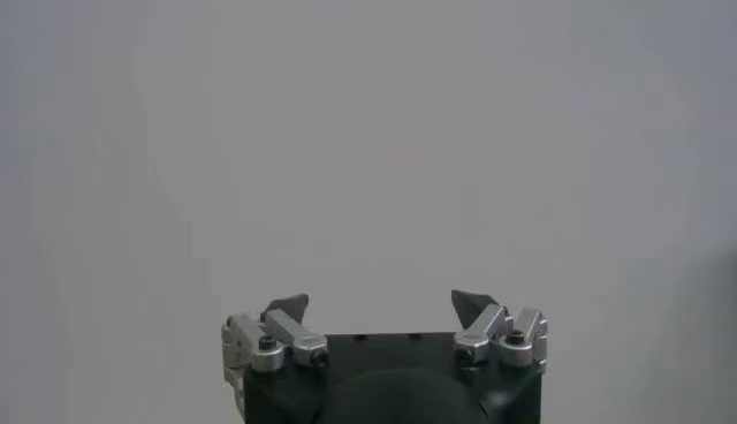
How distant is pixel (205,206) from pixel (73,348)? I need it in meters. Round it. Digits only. 0.28
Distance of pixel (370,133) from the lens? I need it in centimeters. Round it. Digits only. 55
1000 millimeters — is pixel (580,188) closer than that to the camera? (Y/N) Y
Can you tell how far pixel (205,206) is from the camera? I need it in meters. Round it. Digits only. 0.54
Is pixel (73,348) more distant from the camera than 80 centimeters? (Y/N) N
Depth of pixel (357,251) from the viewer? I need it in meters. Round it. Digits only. 0.54
